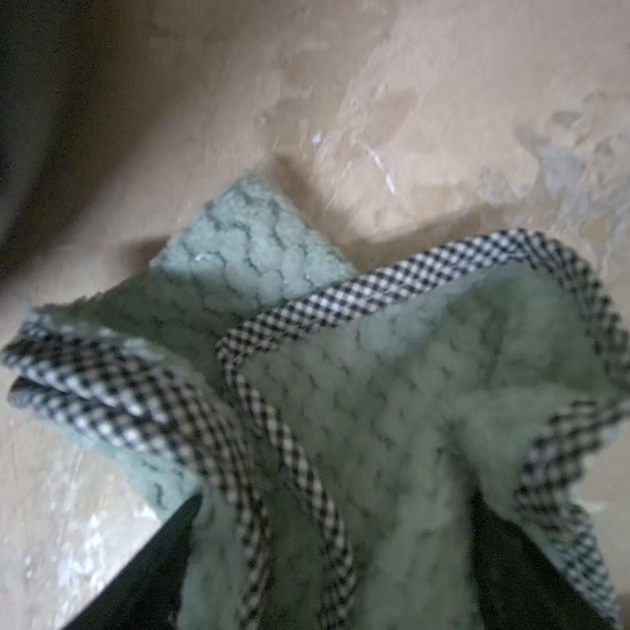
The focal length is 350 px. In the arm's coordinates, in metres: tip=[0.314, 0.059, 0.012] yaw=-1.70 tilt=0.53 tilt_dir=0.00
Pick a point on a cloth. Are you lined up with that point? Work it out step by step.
Cloth: pixel (279, 384)
Going straight down, the gripper lands at: (336, 515)
Error right in the image ≈ -0.015 m
Error up in the image ≈ 0.033 m
Image right, in the arm's axes = (cos(yaw), sin(yaw)) = (cos(-1.70), sin(-1.70)) = (-0.129, -0.992)
Image up, in the arm's axes = (-sin(yaw), cos(yaw)) = (0.992, -0.129)
Move = error right * image right + error up * image up = -0.015 * (-0.129, -0.992) + 0.033 * (0.992, -0.129) = (0.035, 0.011) m
New position = tip + move = (0.314, 0.059) + (0.035, 0.011) = (0.349, 0.070) m
Length of the move = sqrt(0.035^2 + 0.011^2) = 0.037 m
Lined up (within 0.02 m)? 0.037 >= 0.02, so no
